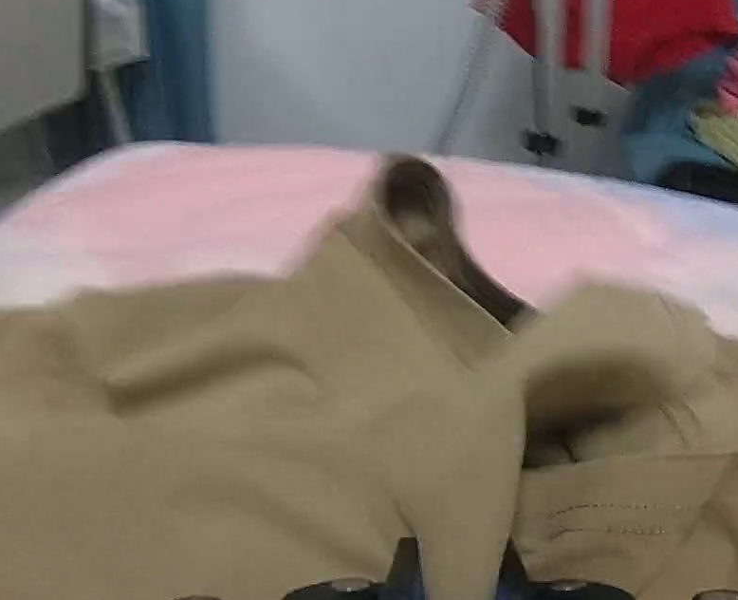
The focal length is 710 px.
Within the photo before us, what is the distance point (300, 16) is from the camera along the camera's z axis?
1.59m

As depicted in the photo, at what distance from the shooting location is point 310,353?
212 mm

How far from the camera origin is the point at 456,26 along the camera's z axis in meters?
1.45

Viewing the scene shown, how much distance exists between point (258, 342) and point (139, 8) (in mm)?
1531

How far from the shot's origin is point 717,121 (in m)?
1.04

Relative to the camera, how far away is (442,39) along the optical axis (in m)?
1.48

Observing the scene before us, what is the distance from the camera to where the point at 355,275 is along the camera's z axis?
22.7cm

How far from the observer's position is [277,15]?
161.5 cm

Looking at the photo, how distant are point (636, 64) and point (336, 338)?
95.9 cm

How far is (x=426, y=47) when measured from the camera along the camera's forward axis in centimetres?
149.7

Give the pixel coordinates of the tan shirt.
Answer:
[153, 461]

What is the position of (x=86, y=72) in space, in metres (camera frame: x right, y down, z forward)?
(-0.548, -0.447, 1.241)

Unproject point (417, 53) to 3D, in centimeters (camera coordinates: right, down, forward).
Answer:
(9.8, -55.3, 151.2)
